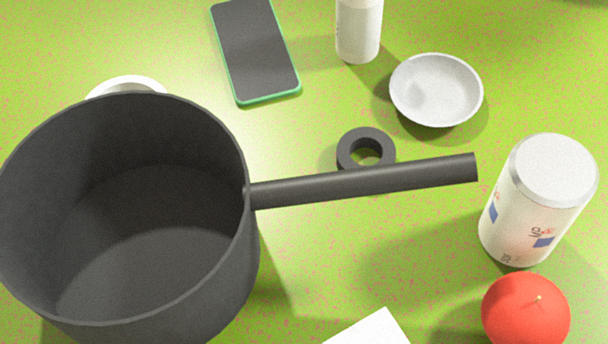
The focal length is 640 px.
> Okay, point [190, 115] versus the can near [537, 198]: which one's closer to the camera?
The can near [537, 198].
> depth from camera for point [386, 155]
60.7 centimeters.
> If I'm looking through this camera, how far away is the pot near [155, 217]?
60.0 centimeters.
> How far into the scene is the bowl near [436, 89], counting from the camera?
66.3 centimeters.
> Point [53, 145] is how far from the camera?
54.3 centimeters.
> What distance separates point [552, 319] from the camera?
48.3 centimeters.
